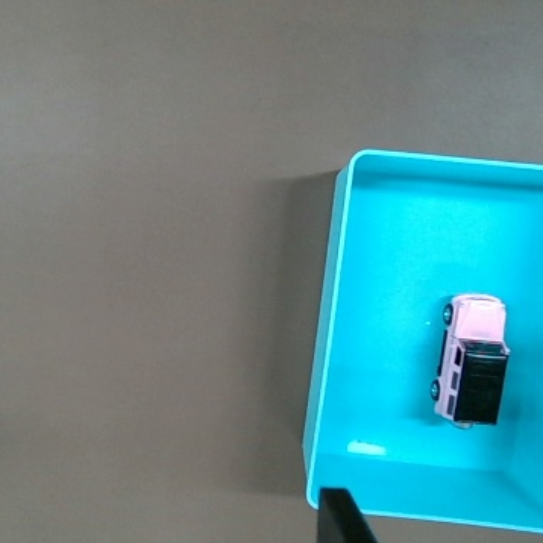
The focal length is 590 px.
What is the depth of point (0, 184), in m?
0.579
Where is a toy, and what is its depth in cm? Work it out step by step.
Pixel: (467, 384)
Edges: (461, 427), (482, 295)
Size in pixels = √((482 - 461)² + (427 - 295)²) = 134 px
Real size ≈ 12.6 cm
Distance = focal length × real size / size in pixels = 590 × 12.6 / 134 = 55.5 cm
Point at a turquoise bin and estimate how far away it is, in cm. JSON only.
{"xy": [426, 228], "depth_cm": 56.7}
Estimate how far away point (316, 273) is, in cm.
57.7
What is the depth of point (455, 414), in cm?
54.6
